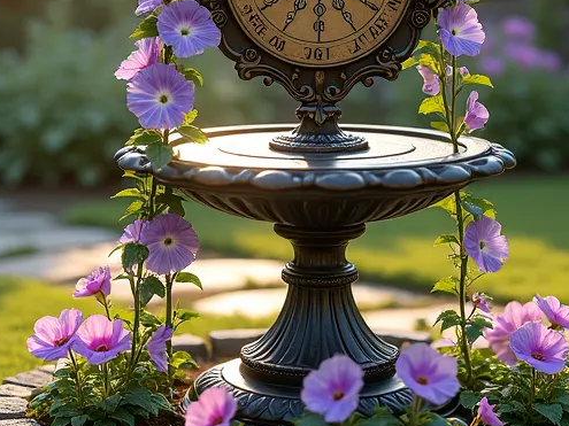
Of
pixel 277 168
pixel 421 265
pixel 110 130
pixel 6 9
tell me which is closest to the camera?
pixel 277 168

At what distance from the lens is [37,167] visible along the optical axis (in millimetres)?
8189

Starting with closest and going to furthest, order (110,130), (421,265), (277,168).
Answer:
(277,168)
(421,265)
(110,130)

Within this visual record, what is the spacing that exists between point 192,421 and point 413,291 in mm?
2621

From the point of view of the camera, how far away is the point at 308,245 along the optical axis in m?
3.03

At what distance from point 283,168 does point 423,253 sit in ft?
10.5

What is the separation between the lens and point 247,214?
2.90 meters

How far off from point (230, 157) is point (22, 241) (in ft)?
11.5

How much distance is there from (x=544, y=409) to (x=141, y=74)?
1270 millimetres

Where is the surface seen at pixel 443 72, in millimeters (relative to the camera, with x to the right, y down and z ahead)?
(396, -350, 2989)

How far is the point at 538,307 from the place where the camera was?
3.02m

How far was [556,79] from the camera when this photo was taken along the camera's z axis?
9.48 m

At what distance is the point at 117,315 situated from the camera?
9.77 feet

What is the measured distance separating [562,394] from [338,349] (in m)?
0.58

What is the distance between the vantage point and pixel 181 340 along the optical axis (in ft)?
12.4

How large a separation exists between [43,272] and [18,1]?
17.9 ft

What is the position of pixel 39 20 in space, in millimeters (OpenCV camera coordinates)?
(-2075, -1637, 10165)

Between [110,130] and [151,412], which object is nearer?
[151,412]

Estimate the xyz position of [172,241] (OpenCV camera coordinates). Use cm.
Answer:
(-28, 7, 298)

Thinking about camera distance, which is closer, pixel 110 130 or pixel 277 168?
pixel 277 168

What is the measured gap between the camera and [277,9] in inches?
116

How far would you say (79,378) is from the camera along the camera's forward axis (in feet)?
10.0
